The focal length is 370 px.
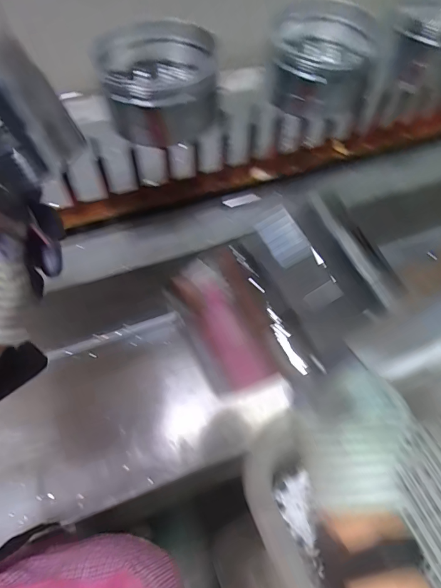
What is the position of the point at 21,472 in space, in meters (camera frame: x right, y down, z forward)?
(-0.327, 0.293, 0.607)

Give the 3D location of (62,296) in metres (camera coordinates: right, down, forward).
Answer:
(-0.252, 0.004, 0.588)

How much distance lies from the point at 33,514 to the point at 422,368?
64.4 cm

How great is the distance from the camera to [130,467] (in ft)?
1.94

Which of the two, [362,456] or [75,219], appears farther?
[75,219]

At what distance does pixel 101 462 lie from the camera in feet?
1.99

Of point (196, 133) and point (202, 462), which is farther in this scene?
point (202, 462)

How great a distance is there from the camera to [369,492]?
236 mm

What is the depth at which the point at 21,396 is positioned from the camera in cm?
66.6

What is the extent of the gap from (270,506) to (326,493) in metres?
0.27

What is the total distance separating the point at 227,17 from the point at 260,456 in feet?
2.55

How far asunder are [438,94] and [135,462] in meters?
0.82

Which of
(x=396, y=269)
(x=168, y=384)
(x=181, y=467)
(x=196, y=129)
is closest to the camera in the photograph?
(x=196, y=129)

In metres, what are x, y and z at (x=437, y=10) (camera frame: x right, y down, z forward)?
(0.324, -0.422, 0.551)

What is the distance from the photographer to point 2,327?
317 millimetres

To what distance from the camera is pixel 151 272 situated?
1.983ft

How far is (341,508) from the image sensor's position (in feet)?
0.77

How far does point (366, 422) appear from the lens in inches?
9.42

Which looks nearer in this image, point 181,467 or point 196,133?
point 196,133

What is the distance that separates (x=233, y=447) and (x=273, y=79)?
56.1cm

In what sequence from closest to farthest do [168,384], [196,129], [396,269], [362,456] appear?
[362,456] → [196,129] → [168,384] → [396,269]

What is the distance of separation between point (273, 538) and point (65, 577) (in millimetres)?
265

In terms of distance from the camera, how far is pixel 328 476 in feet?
0.80
